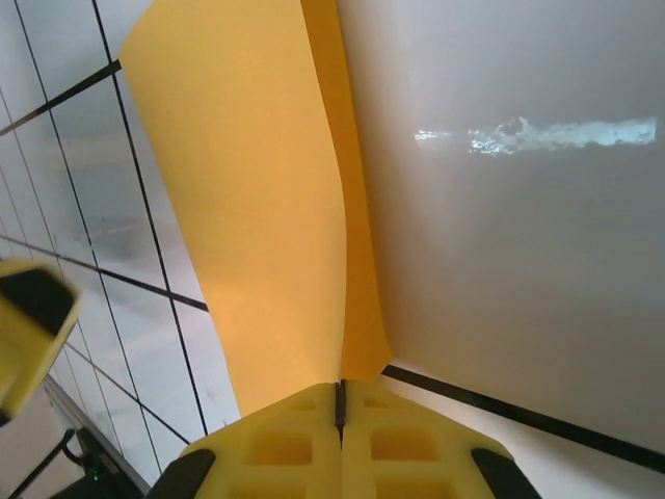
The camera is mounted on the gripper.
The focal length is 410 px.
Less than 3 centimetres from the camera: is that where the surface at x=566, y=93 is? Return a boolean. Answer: false
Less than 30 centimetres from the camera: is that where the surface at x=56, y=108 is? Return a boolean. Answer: true
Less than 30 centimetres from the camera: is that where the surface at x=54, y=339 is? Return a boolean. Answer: true
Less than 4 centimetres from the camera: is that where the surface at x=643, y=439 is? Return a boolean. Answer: false
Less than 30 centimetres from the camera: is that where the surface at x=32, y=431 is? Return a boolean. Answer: false
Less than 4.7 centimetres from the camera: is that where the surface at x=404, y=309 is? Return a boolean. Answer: false
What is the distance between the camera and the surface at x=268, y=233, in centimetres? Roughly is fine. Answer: about 12 centimetres
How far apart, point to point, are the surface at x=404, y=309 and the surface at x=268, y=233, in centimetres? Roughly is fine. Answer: about 5 centimetres
